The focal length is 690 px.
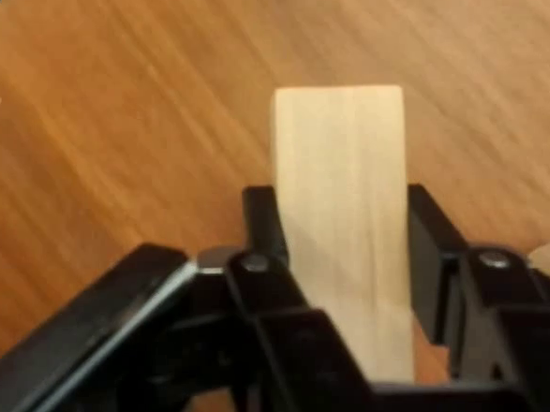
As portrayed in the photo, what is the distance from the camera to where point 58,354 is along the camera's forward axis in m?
0.099

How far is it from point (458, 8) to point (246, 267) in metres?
0.177

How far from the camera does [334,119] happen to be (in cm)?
16.2

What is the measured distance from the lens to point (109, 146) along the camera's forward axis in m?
0.269

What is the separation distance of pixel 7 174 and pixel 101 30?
7.0cm

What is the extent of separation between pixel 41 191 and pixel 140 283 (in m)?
0.170

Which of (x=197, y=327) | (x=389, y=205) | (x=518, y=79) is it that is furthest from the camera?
(x=518, y=79)

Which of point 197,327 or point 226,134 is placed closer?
point 197,327

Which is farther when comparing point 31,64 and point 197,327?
point 31,64

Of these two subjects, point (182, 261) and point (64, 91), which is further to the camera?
point (64, 91)

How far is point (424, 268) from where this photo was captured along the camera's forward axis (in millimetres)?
151

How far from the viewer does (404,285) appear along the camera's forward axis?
0.160 m

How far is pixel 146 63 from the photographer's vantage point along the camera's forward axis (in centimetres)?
26.9

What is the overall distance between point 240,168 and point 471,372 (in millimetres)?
155

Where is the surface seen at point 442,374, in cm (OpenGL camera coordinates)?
(6.0, -6.0, -25.9)

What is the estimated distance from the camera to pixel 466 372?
130mm

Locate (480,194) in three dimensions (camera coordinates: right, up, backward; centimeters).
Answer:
(7.5, 0.5, -26.0)

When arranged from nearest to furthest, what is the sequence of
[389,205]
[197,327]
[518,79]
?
[197,327] < [389,205] < [518,79]

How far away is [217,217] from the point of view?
26.5 cm

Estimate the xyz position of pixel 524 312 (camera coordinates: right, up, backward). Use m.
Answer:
(0.038, -0.016, -0.109)

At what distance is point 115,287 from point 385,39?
0.591 ft

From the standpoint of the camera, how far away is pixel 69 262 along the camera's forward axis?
26.9 cm

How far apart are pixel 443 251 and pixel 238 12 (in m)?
0.161
